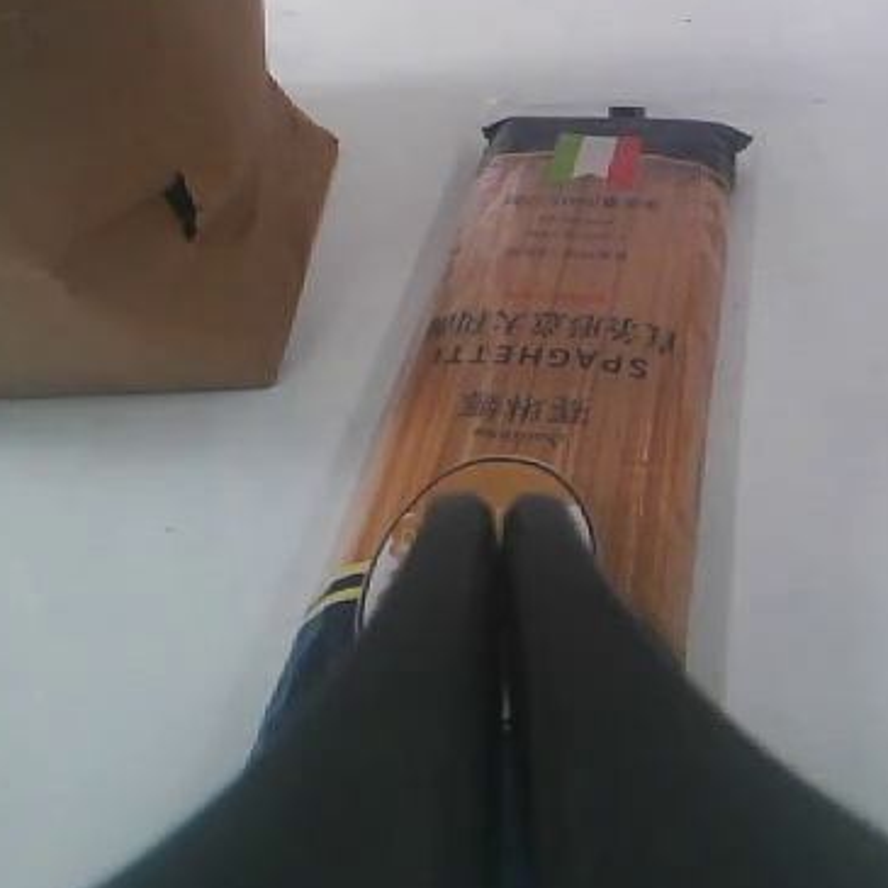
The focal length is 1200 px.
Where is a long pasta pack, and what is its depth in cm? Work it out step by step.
Location: (560, 368)
Endpoints: (395, 397), (697, 511)
Apparent size = sqrt((697 - 395)^2 + (511 - 397)^2) = 323 px
Physical size ≈ 8.9 cm
Distance = focal length * physical size / apparent size = 1200 * 8.9 / 323 = 33.1 cm
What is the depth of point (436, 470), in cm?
30.2
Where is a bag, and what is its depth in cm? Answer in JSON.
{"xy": [8, 161], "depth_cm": 30.9}
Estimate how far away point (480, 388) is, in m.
0.323
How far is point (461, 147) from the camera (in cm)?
46.8
